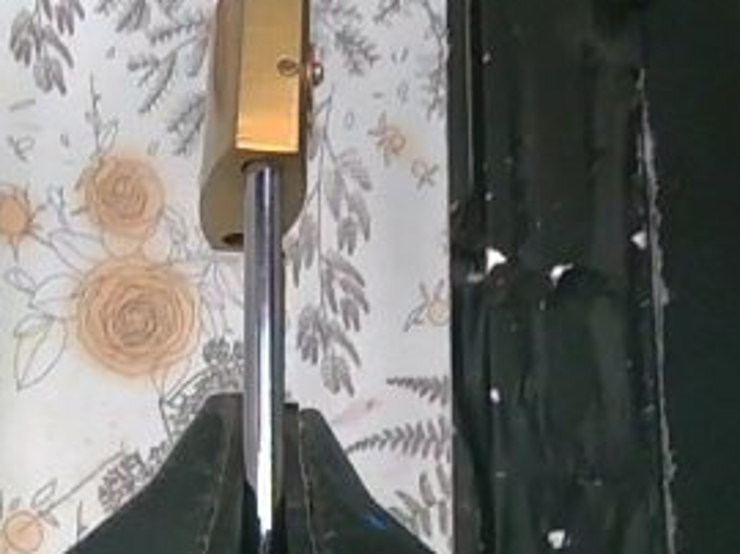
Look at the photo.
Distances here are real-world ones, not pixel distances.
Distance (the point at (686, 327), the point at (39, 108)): 0.241 m
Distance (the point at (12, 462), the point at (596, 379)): 0.201 m
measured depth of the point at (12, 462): 0.331 m
